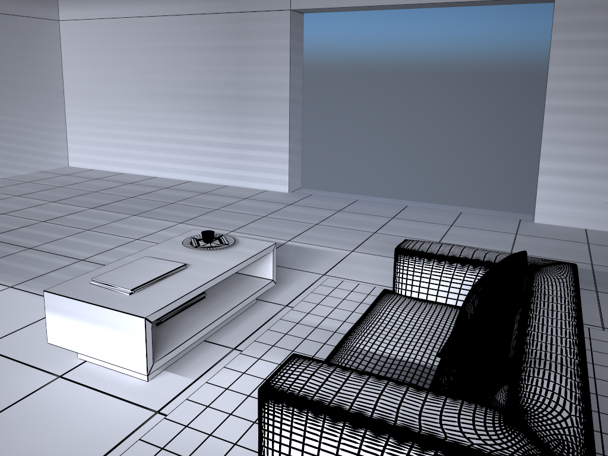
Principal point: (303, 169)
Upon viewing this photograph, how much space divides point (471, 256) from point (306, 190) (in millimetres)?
4187

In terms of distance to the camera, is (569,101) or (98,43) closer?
(569,101)

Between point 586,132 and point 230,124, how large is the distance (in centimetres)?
409

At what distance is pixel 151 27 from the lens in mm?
7126

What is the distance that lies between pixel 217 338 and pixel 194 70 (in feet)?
15.4

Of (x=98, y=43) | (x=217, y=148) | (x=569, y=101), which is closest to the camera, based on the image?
(x=569, y=101)

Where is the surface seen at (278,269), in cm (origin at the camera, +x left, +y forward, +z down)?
(19, 398, 76)

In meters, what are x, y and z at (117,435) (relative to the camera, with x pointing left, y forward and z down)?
(0.76, 2.12, 1.08)

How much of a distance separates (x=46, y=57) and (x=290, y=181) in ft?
13.8

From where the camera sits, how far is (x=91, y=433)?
83.9 inches

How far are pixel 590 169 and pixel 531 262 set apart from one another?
9.92 feet

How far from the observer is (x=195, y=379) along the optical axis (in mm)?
2521

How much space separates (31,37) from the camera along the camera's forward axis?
24.5 feet

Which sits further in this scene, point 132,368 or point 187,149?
point 187,149

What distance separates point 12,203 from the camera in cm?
584

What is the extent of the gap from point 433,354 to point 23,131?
711 cm

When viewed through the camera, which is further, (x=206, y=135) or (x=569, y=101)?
(x=206, y=135)

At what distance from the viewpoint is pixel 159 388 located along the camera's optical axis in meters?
2.45

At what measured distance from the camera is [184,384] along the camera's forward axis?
8.14ft

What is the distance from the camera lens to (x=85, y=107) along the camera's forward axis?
789 centimetres

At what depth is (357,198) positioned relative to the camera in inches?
250

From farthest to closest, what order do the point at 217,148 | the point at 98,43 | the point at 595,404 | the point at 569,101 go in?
the point at 98,43 > the point at 217,148 > the point at 569,101 > the point at 595,404

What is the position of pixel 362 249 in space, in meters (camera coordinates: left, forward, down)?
(-0.50, 4.48, 0.68)
